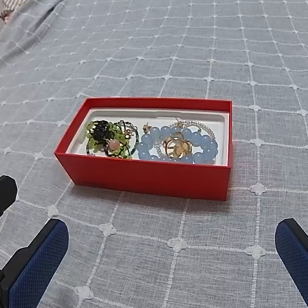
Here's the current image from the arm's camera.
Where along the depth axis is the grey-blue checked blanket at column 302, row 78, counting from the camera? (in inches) 15.4
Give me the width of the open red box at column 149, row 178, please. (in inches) 4.4
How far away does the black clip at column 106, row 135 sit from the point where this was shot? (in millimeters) 268
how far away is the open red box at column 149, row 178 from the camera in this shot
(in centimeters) 23.8
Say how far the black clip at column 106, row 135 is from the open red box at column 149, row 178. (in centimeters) 7.3
